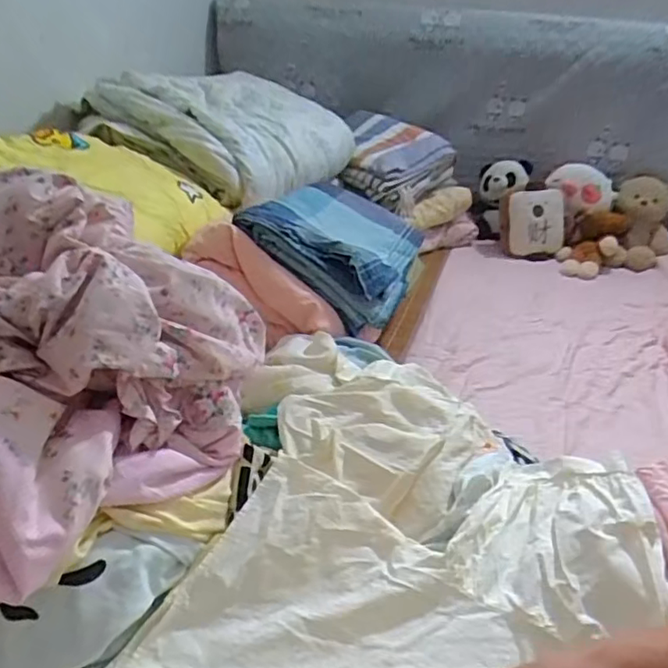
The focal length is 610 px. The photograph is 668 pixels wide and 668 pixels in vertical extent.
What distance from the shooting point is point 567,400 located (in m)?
1.055

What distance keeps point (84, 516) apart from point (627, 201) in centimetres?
168.9

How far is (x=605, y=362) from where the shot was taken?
1194 mm

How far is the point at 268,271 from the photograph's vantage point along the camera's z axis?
0.942 metres

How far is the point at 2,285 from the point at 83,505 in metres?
0.212

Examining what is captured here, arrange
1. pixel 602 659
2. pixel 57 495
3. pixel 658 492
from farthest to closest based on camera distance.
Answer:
pixel 658 492, pixel 57 495, pixel 602 659

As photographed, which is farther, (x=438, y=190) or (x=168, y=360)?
(x=438, y=190)

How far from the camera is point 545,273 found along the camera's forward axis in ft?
5.152

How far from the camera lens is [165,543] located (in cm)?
56.9

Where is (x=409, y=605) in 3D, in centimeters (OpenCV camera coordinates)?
(6.9, 24.7, 55.2)

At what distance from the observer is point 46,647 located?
1.663 feet

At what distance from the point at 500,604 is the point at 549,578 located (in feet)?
0.164

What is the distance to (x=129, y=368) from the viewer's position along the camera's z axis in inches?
21.18

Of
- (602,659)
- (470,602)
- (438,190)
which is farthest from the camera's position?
(438,190)

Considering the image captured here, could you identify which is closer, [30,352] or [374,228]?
[30,352]

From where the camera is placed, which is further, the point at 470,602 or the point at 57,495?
the point at 470,602

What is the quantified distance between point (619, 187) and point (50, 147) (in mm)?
1541

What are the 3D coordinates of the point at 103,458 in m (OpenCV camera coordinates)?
(-0.202, 0.109, 0.531)

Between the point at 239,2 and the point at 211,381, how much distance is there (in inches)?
58.55

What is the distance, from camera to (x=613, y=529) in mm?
560

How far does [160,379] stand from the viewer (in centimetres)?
58.1

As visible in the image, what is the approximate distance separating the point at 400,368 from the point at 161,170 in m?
0.556

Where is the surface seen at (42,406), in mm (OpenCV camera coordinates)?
(-252, 63, 523)
